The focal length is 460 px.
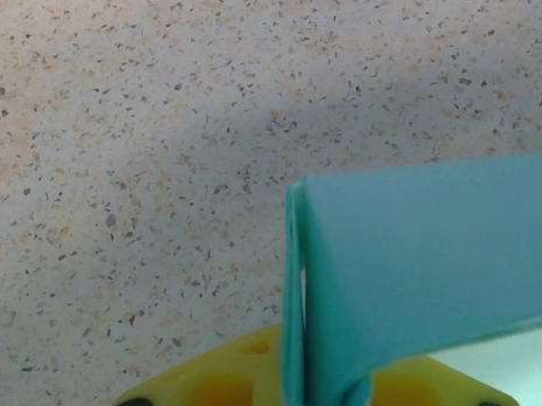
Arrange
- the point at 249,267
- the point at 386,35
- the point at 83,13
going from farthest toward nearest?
1. the point at 83,13
2. the point at 386,35
3. the point at 249,267

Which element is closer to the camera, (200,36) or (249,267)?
(249,267)

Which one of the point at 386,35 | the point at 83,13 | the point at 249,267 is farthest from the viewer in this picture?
the point at 83,13

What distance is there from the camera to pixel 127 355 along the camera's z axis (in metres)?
0.17

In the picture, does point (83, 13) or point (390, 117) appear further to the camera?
point (83, 13)

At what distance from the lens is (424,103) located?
0.18 metres

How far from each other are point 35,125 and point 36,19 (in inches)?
2.27

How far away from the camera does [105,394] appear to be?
0.16 meters

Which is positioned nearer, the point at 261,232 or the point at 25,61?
the point at 261,232

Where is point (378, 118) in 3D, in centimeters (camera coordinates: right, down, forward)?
(4.4, -3.4, 18.2)

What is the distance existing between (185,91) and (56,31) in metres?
0.07

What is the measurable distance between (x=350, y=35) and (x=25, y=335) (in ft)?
0.57

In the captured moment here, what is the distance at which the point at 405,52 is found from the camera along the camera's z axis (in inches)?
7.47

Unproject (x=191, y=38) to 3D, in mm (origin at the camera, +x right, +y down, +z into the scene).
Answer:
(-36, -74, 206)

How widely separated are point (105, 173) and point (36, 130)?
39mm

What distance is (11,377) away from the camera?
17.0 cm

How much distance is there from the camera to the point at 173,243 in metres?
0.18

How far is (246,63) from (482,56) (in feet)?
0.33

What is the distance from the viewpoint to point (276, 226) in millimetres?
174

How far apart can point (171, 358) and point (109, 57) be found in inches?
5.22

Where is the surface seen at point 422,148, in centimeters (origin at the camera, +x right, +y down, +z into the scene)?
(6.0, -2.2, 17.5)

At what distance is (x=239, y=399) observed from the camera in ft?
0.24

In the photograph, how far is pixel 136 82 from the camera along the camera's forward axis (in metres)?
0.20
